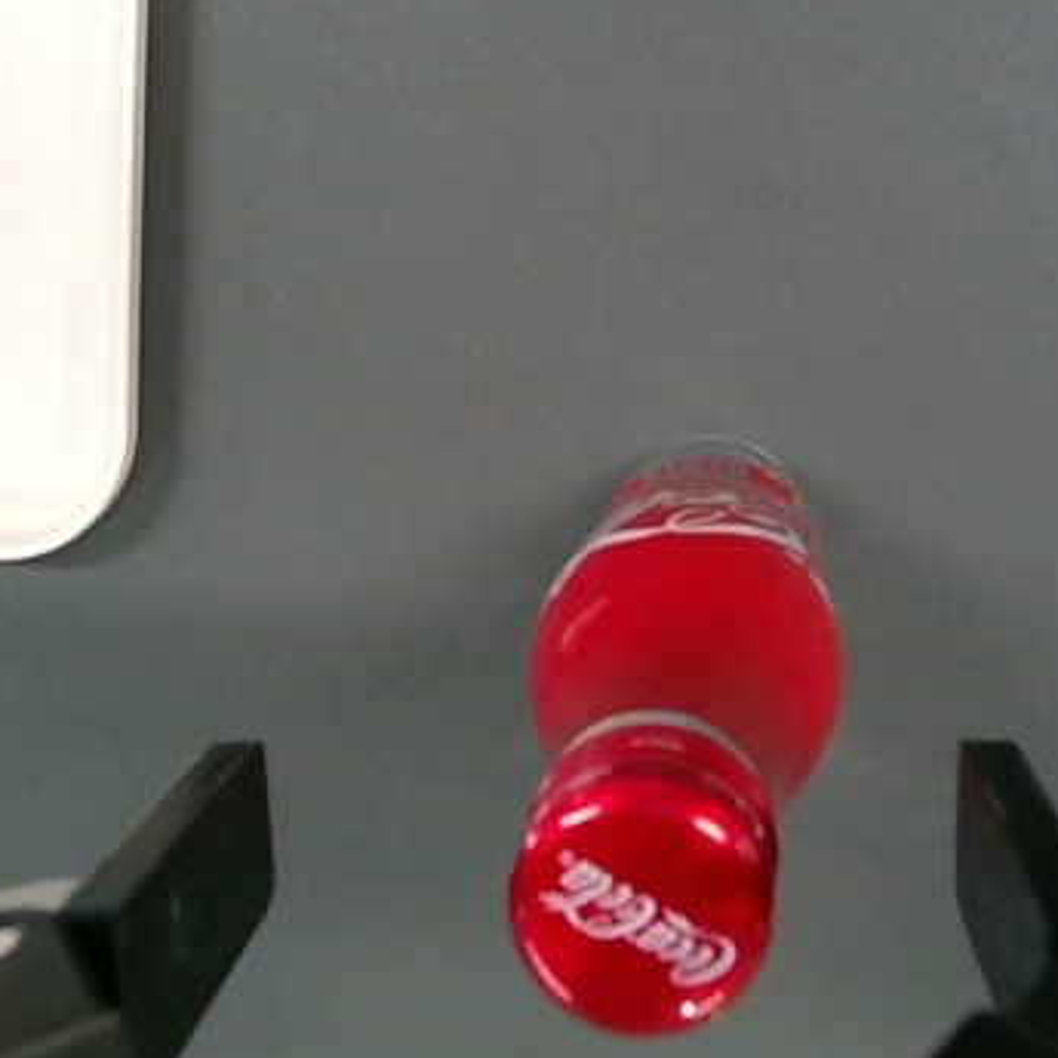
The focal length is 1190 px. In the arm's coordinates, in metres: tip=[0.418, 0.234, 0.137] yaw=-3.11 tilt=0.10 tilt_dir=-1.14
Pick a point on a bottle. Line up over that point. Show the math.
Bottle: pixel (681, 782)
Going straight down, the gripper lands at: (600, 765)
Gap right in the image ≈ 0.011 m
Gap up in the image ≈ 0.005 m
Image right, in the arm's axes = (cos(yaw), sin(yaw)) = (cos(-3.11), sin(-3.11)) = (-1.000, -0.032)
Image up, in the arm's axes = (-sin(yaw), cos(yaw)) = (0.032, -1.000)
Move = gap right × image right + gap up × image up = 0.011 × (-1.000, -0.032) + 0.005 × (0.032, -1.000) = (-0.011, -0.005) m
New position = tip + move = (0.418, 0.234) + (-0.011, -0.005) = (0.407, 0.229) m
Distance to move = √((-0.011)² + (-0.005)²) = 0.012 m
Lined up to begin with (within 0.02 m)? 0.012 < 0.02, so yes
